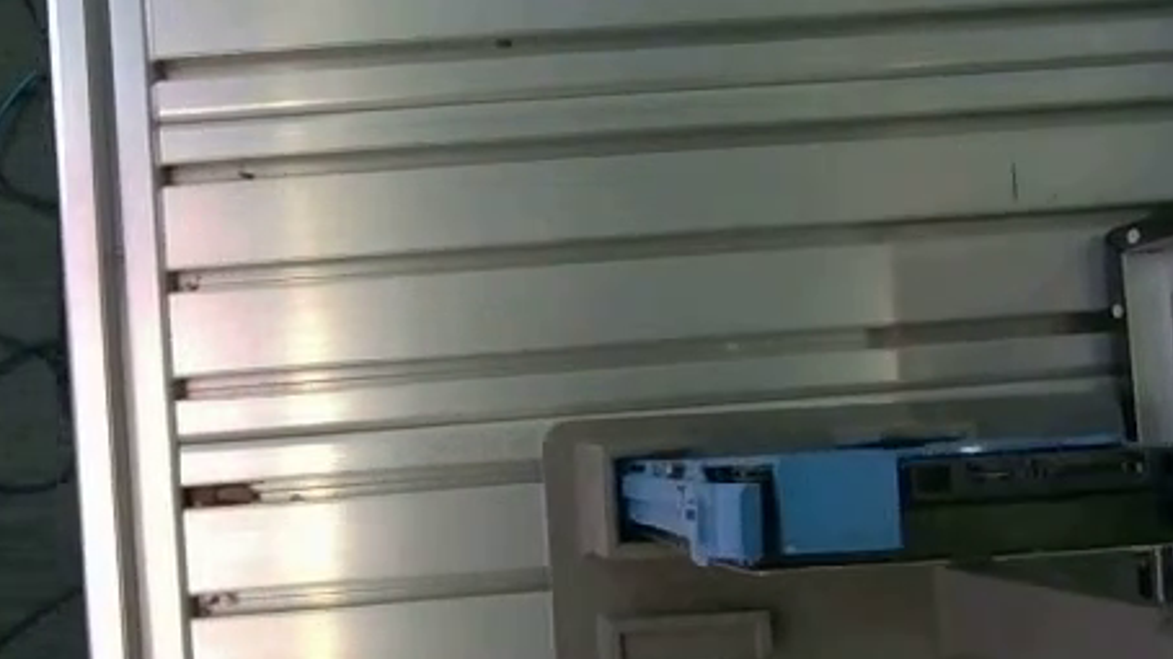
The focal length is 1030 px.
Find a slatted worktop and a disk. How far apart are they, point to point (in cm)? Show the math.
Slatted worktop: pixel (626, 68), depth ≈ 38.7 cm
Disk: pixel (910, 502), depth ≈ 22.4 cm
Difference across the image ≈ 15.4 cm
Depth difference = 38.7 − 22.4 = 16.3 cm
Straight-line distance = √(difference across the image² + depth difference²) = √(15.4² + 16.3²) = 22.4 cm
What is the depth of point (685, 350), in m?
0.38
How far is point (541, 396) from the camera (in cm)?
38.1
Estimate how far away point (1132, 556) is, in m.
0.38
